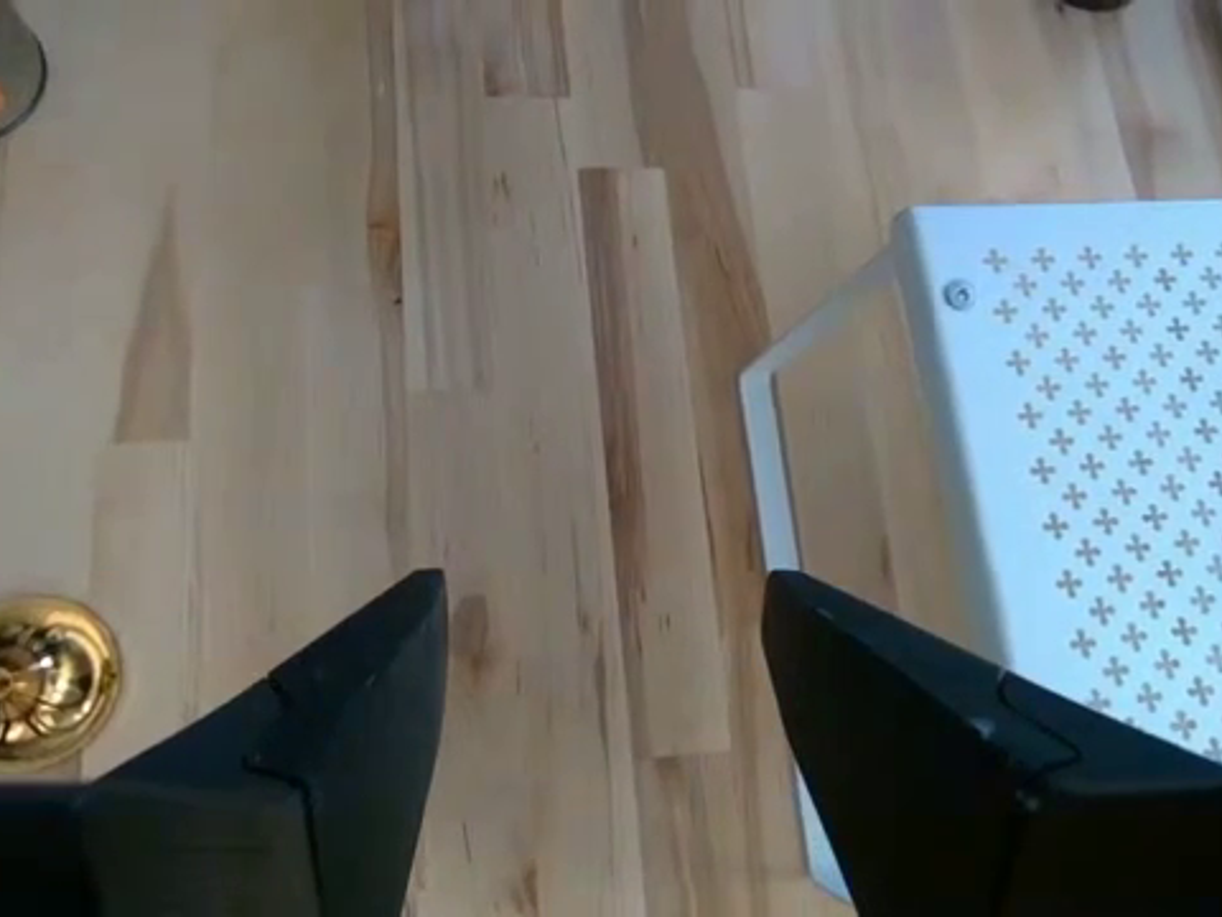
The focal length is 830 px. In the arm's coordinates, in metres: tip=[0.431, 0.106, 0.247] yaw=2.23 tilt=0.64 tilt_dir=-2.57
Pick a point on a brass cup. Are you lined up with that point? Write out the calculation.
Brass cup: at (26, 689)
Spot straight below the gripper: (530, 664)
Error right in the picture ≈ -0.193 m
Error up in the picture ≈ -0.012 m
Picture right, in the arm's axes = (cos(yaw), sin(yaw)) = (cos(2.23), sin(2.23)) = (-0.612, 0.790)
Picture up, in the arm's axes = (-sin(yaw), cos(yaw)) = (-0.790, -0.612)
Move = error right × picture right + error up × picture up = -0.193 × (-0.612, 0.790) + (-0.012) × (-0.790, -0.612) = (0.128, -0.145) m
New position = tip + move = (0.431, 0.106) + (0.128, -0.145) = (0.559, -0.039) m
Distance to move = √(0.128² + (-0.145)²) = 0.193 m
Lined up (within 0.02 m)? 0.193 ≥ 0.02, so no
